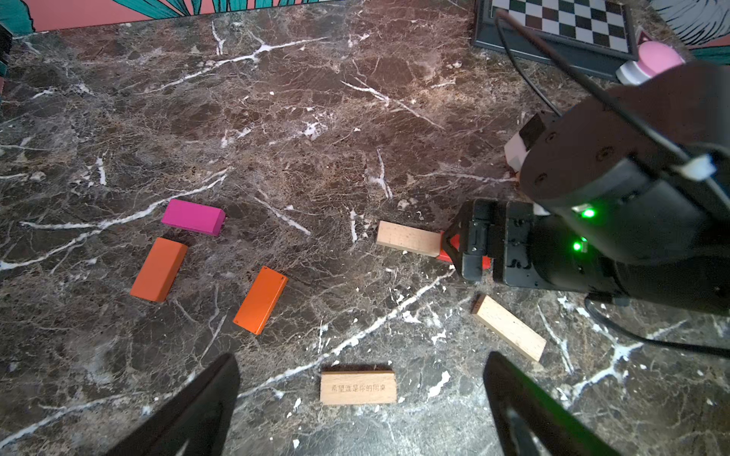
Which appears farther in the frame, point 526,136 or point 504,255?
point 526,136

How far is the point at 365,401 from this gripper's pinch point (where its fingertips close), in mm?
189

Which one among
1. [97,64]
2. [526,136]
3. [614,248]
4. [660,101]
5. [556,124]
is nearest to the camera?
[660,101]

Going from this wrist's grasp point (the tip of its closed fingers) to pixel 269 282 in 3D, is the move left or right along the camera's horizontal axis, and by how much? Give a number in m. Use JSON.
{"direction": "left", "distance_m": 0.096}

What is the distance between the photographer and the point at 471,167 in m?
0.357

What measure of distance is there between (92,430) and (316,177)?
32.0cm

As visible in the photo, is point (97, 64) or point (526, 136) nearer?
point (526, 136)

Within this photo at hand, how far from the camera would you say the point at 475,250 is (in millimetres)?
225

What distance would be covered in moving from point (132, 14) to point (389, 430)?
0.663 m

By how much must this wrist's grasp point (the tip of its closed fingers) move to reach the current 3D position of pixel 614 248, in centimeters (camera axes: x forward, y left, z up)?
(2.4, -12.0, 3.8)

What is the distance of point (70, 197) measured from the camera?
0.306 metres

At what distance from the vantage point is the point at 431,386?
0.268m

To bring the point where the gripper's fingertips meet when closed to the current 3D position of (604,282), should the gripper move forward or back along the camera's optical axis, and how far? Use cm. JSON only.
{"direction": "forward", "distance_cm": 6.6}

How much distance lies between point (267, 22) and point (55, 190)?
0.366 meters

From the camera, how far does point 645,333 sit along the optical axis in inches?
11.79

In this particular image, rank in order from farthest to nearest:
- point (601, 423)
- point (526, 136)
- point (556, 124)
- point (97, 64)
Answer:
1. point (97, 64)
2. point (601, 423)
3. point (526, 136)
4. point (556, 124)

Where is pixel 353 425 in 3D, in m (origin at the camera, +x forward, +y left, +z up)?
(0.252, 0.004, -0.188)

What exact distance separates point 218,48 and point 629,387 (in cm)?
67.6

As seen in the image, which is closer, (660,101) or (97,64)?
(660,101)

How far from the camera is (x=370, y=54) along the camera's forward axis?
16.30 inches

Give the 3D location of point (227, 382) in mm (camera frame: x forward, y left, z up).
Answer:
(89, 45, -53)

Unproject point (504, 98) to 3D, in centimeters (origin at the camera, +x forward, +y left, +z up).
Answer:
(40.3, -23.1, 18.2)

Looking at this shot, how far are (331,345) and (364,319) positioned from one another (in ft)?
0.141

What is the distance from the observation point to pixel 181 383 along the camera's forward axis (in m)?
0.254

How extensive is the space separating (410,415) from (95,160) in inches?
18.41

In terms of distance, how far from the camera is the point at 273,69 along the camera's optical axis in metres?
0.389

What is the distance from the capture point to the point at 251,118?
14.12 inches
